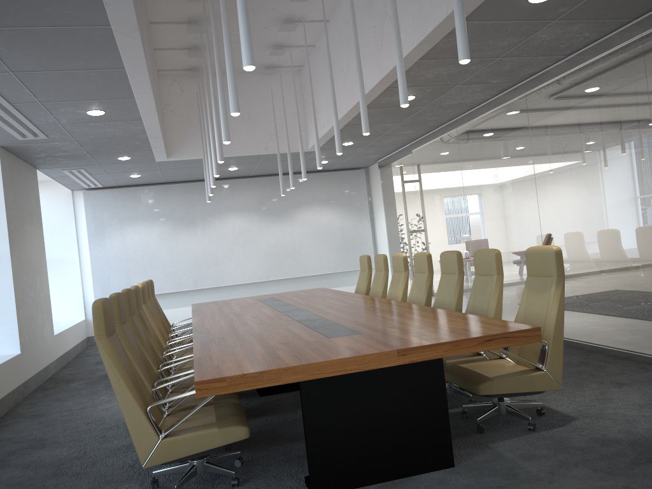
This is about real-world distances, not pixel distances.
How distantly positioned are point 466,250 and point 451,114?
90.4 inches

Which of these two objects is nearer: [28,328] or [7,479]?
[7,479]

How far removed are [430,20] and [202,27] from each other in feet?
13.0

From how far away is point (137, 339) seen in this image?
17.4 feet

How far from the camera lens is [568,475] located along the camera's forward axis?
3.55m

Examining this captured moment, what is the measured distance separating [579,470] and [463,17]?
293 cm

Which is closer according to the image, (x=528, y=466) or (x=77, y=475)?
(x=528, y=466)

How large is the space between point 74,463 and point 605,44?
6619 mm

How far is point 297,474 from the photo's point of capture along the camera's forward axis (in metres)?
4.03

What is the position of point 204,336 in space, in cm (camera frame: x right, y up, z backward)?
(-113, -85, -523)

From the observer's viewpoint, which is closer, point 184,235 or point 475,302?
point 475,302

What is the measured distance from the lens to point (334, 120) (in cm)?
638

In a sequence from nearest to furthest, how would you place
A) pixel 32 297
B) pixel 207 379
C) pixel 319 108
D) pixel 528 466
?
pixel 207 379
pixel 528 466
pixel 32 297
pixel 319 108

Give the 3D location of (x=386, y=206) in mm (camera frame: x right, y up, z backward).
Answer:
(1407, 886, -13208)

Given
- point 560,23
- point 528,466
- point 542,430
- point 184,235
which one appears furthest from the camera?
point 184,235

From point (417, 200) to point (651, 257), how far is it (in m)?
5.91

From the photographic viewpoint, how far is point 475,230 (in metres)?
9.22

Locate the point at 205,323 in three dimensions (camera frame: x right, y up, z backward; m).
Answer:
(-1.34, -0.88, -6.29)

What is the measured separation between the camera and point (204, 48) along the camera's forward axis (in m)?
9.08

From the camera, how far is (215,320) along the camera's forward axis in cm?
652

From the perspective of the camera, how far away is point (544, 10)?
5100mm

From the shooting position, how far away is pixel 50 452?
518 centimetres

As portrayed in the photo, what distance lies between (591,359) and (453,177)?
4273mm
